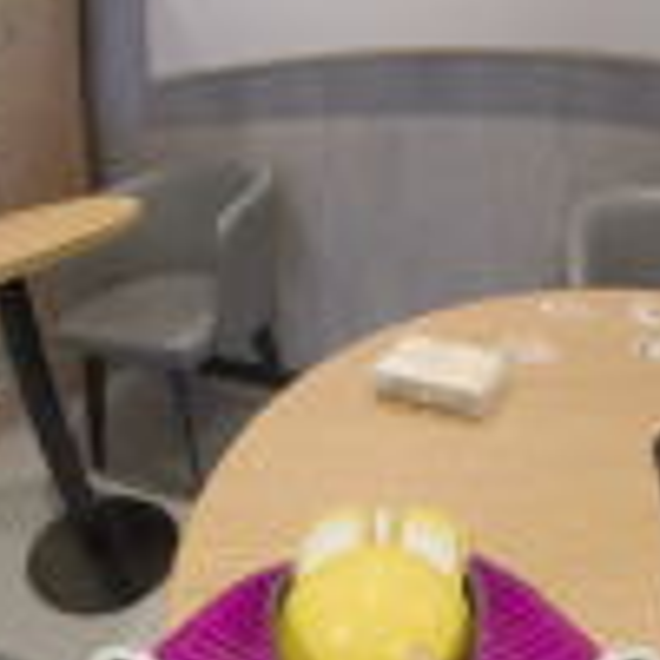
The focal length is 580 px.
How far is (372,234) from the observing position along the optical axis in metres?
1.589

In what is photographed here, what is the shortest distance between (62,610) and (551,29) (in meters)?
1.738

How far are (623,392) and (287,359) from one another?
1.648m

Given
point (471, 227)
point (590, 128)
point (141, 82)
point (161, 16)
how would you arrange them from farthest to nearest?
1. point (141, 82)
2. point (161, 16)
3. point (471, 227)
4. point (590, 128)

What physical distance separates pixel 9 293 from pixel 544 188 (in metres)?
1.209

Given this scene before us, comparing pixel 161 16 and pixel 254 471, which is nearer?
pixel 254 471

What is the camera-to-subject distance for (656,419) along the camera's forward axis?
283 millimetres

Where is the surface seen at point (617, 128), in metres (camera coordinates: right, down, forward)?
(0.654, -0.479, 1.167)

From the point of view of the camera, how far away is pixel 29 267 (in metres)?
0.755

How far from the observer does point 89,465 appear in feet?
5.611

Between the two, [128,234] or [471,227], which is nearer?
[471,227]

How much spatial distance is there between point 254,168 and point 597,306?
134.0cm

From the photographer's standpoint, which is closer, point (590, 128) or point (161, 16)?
point (590, 128)

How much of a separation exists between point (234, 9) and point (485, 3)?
2.339ft

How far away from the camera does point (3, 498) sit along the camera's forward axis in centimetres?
152.6

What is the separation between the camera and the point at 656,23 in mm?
986

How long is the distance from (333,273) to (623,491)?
149.9 cm

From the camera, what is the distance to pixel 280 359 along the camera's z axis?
1.939 m

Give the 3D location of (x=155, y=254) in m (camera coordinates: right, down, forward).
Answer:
(-0.560, -0.245, 1.782)

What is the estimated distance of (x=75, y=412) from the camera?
2000mm

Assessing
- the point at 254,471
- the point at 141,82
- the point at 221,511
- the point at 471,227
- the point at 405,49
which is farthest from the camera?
the point at 141,82

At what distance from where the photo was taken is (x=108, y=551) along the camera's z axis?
1.298 meters

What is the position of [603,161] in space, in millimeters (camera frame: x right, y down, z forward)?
(636, -407, 1215)
